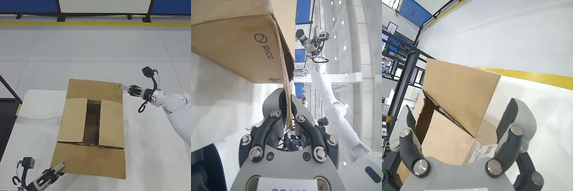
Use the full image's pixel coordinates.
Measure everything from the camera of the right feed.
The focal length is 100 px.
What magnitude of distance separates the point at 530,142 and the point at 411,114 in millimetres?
277

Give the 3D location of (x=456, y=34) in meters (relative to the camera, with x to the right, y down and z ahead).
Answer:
(-0.408, -1.178, 1.848)

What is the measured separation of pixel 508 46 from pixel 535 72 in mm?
419

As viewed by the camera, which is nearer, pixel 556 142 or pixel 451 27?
pixel 556 142

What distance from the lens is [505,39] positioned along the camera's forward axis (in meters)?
1.147

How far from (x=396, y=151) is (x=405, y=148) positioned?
14 millimetres

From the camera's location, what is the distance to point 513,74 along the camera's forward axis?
38.24 inches

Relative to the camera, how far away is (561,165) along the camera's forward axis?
21.4cm

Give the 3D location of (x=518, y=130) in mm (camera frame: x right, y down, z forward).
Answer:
(29, 26, 75)

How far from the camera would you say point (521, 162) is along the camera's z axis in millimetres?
78

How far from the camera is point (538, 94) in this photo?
27.6cm

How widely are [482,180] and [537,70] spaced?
97.3 centimetres

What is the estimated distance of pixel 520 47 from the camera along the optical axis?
1009 millimetres

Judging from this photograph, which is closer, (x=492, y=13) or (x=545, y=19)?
(x=545, y=19)

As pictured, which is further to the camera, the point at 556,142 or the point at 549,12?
the point at 549,12

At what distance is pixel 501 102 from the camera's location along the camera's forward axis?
335mm

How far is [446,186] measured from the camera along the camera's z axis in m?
0.045
